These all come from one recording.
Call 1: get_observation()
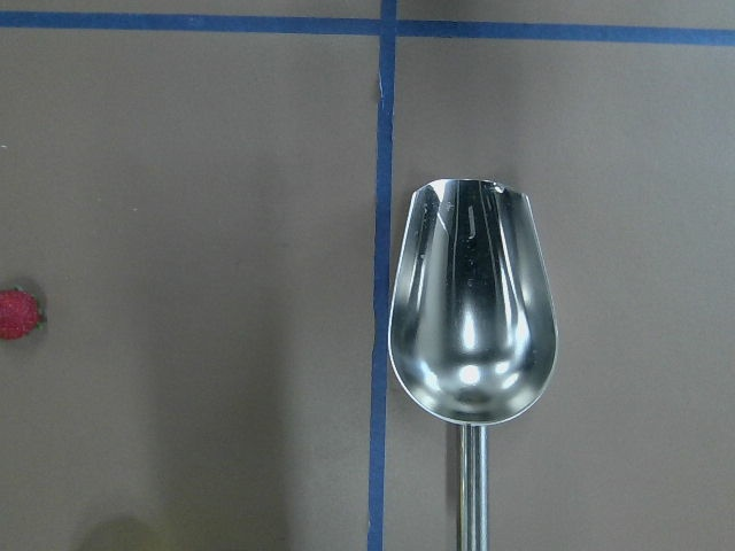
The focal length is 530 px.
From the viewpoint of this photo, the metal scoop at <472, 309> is 32 centimeters away.
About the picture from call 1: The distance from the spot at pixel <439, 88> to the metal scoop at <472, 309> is 14 centimeters.
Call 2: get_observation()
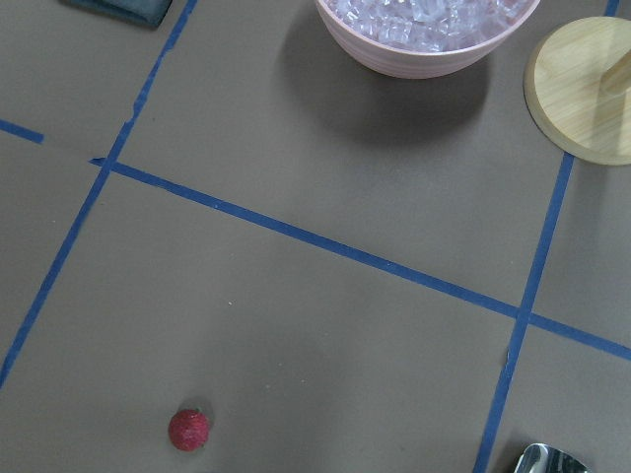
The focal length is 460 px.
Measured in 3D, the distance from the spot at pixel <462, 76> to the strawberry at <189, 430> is 40 centimeters.
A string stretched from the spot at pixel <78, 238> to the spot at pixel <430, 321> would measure 32 centimeters.
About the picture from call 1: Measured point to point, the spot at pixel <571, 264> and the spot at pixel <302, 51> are 22 centimeters apart.
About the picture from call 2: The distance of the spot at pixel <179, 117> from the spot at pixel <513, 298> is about 35 centimeters.
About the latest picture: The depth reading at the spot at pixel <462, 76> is 44 centimeters.
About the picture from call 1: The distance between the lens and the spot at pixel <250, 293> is 34 centimeters.
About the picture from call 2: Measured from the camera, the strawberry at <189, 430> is 35 centimeters away.
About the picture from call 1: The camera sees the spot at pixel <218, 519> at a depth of 35 centimeters.
